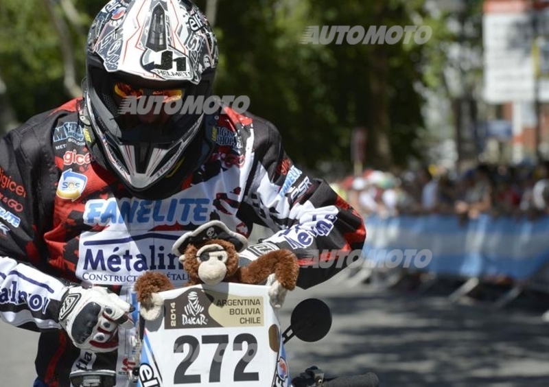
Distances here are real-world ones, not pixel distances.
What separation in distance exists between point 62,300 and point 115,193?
0.68 m

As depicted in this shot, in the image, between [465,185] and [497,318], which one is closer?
[497,318]

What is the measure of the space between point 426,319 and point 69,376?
19.3 metres

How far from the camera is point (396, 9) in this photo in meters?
50.3

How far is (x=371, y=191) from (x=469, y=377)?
20.8m

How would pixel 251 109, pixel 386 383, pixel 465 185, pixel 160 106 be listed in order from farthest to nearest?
pixel 251 109, pixel 465 185, pixel 386 383, pixel 160 106

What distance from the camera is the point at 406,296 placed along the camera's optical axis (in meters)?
31.1

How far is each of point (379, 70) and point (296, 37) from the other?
13.3 meters

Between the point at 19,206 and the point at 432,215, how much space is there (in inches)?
973

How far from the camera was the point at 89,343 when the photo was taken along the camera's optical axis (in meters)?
6.25

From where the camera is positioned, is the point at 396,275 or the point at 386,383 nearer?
the point at 386,383

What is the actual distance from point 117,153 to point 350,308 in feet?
71.7

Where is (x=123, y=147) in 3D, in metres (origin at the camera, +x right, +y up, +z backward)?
(-0.41, 0.12, -6.39)

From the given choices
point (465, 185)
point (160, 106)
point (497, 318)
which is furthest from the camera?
point (465, 185)

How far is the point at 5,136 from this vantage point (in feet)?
21.8

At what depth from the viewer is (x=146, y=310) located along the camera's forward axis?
5.66 m

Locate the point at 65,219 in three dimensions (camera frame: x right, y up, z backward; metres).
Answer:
(-0.59, -0.07, -6.72)

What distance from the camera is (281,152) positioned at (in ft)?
23.3

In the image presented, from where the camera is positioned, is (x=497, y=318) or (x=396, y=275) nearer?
(x=497, y=318)

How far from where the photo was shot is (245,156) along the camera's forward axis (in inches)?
276

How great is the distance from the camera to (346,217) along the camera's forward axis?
22.5ft

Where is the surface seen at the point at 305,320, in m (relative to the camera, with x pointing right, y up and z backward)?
(0.08, -0.33, -6.21)

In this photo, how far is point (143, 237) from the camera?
679 centimetres
